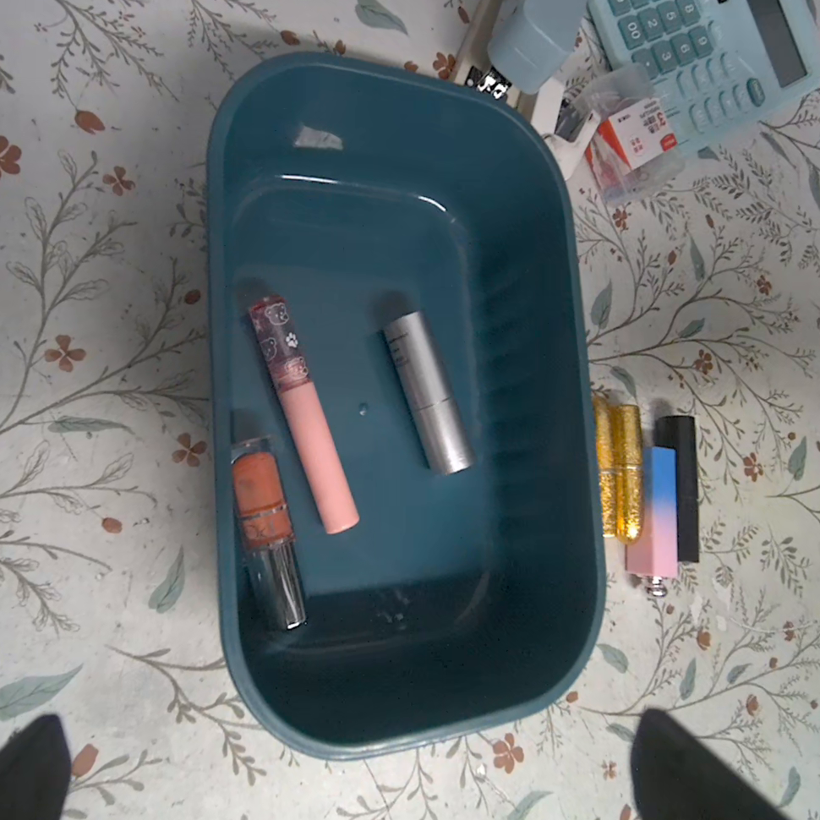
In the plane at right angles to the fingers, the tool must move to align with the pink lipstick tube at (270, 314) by 32 mm left and 14 mm up.
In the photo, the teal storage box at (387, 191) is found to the right of the gripper.
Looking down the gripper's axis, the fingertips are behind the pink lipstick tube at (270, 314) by 177 mm.
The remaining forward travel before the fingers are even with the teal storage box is 247 mm.
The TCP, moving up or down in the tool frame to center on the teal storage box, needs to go 53 mm up.
